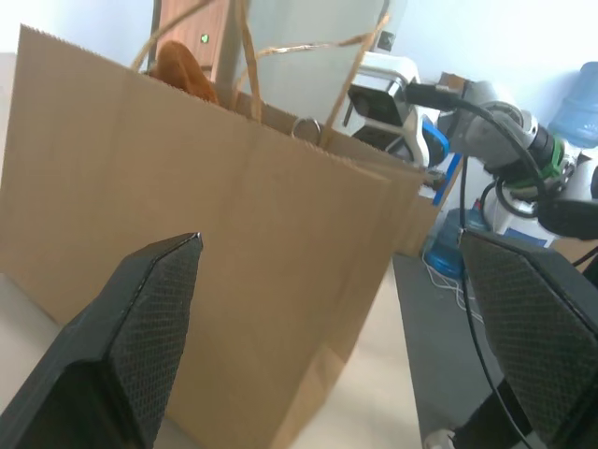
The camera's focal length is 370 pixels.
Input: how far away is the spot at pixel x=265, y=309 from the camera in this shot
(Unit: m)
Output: The camera is 0.148 m from the spot at pixel x=265, y=309.
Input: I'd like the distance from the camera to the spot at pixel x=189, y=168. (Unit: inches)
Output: Roughly 6.1 in.
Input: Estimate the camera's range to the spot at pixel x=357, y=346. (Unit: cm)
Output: It's roughly 27.2 cm from the lens.
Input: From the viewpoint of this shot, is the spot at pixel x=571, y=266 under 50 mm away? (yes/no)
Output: no
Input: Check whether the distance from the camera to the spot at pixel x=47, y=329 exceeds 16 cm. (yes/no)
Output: yes
